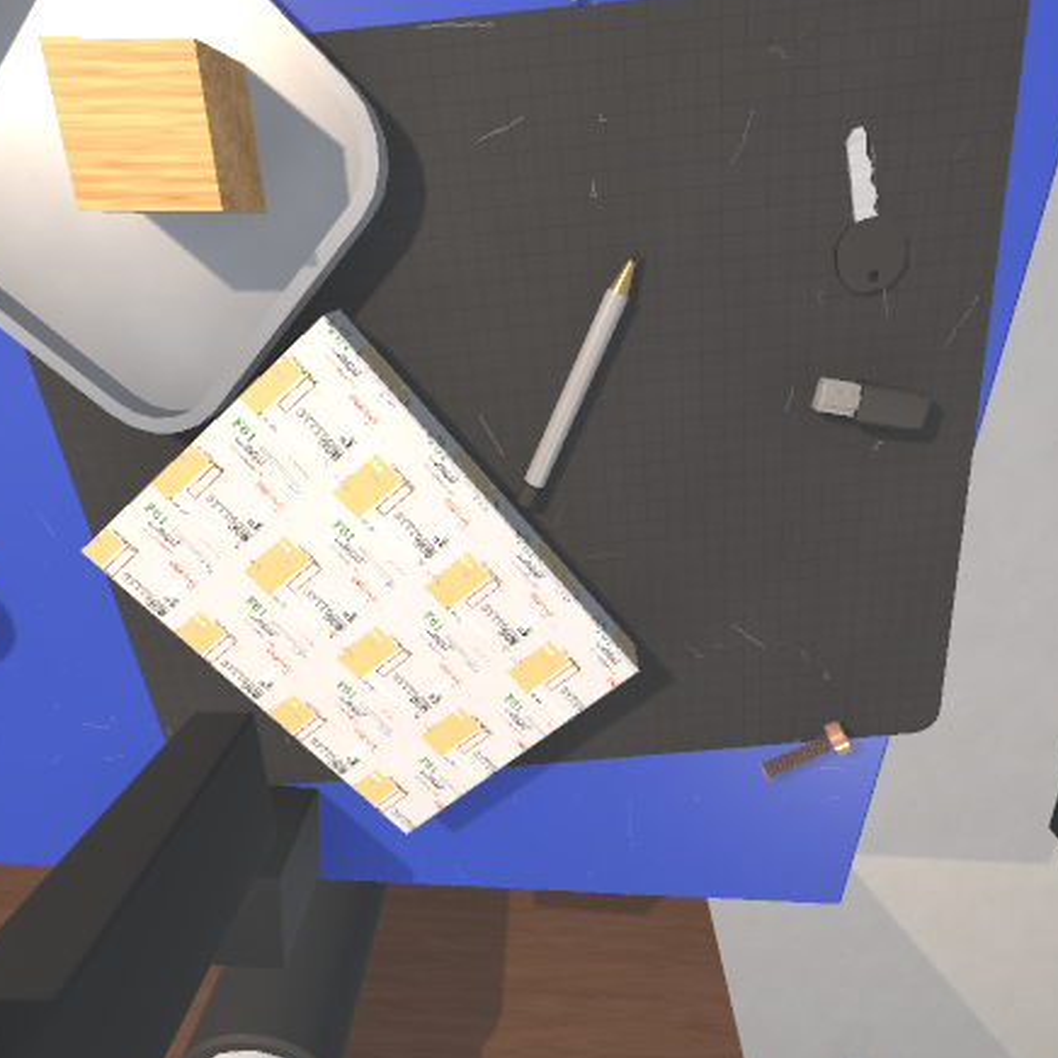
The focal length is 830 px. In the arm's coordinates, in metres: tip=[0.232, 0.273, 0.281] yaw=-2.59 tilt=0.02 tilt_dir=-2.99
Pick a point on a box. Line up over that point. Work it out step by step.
Box: at (365, 581)
Spot straight below the gripper: (587, 392)
Offset right in the picture ~ -0.090 m
Offset up in the picture ~ -0.068 m
Picture right, in the arm's axes = (cos(yaw), sin(yaw)) = (cos(-2.59), sin(-2.59)) = (-0.852, -0.524)
Picture up, in the arm's axes = (-sin(yaw), cos(yaw)) = (0.524, -0.852)
Move = offset right * picture right + offset up * picture up = -0.090 * (-0.852, -0.524) + (-0.068) * (0.524, -0.852) = (0.041, 0.105) m
Goal = tip + move = (0.232, 0.273) + (0.041, 0.105) = (0.273, 0.378) m
Distance to move = sqrt(0.041**2 + 0.105**2) = 0.113 m
Lined up before moving (within 0.02 m)? 0.113 >= 0.02, so no
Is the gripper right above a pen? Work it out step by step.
Pen: at (576, 387)
Spot straight below the gripper: (587, 392)
Offset right in the picture ~ -0.004 m
Offset up in the picture ~ 0.003 m
Picture right, in the arm's axes = (cos(yaw), sin(yaw)) = (cos(-2.59), sin(-2.59)) = (-0.852, -0.524)
Picture up, in the arm's axes = (-sin(yaw), cos(yaw)) = (0.524, -0.852)
Move = offset right * picture right + offset up * picture up = -0.004 * (-0.852, -0.524) + 0.003 * (0.524, -0.852) = (0.005, 0.000) m
Goal = tip + move = (0.232, 0.273) + (0.005, 0.000) = (0.237, 0.273) m
Distance to move = sqrt(0.005**2 + 0.000**2) = 0.005 m
Lined up (within 0.02 m)? 0.005 < 0.02, so yes
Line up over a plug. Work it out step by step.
Plug: at (874, 404)
Spot straight below the gripper: (587, 392)
Offset right in the picture ~ 0.109 m
Offset up in the picture ~ -0.004 m
Picture right, in the arm's axes = (cos(yaw), sin(yaw)) = (cos(-2.59), sin(-2.59)) = (-0.852, -0.524)
Picture up, in the arm's axes = (-sin(yaw), cos(yaw)) = (0.524, -0.852)
Move = offset right * picture right + offset up * picture up = 0.109 * (-0.852, -0.524) + (-0.004) * (0.524, -0.852) = (-0.095, -0.054) m
Goal = tip + move = (0.232, 0.273) + (-0.095, -0.054) = (0.137, 0.219) m
Distance to move = sqrt((-0.095)**2 + (-0.054)**2) = 0.109 m
Lined up before moving (within 0.02 m)? 0.109 >= 0.02, so no
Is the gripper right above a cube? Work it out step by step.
Cube: at (154, 124)
Spot straight below the gripper: (587, 392)
Offset right in the picture ~ -0.130 m
Offset up in the picture ~ 0.087 m
Picture right, in the arm's axes = (cos(yaw), sin(yaw)) = (cos(-2.59), sin(-2.59)) = (-0.852, -0.524)
Picture up, in the arm's axes = (-sin(yaw), cos(yaw)) = (0.524, -0.852)
Move = offset right * picture right + offset up * picture up = -0.130 * (-0.852, -0.524) + 0.087 * (0.524, -0.852) = (0.156, -0.006) m
Goal = tip + move = (0.232, 0.273) + (0.156, -0.006) = (0.388, 0.267) m
Distance to move = sqrt(0.156**2 + (-0.006)**2) = 0.156 m
Lined up (within 0.02 m)? 0.156 >= 0.02, so no
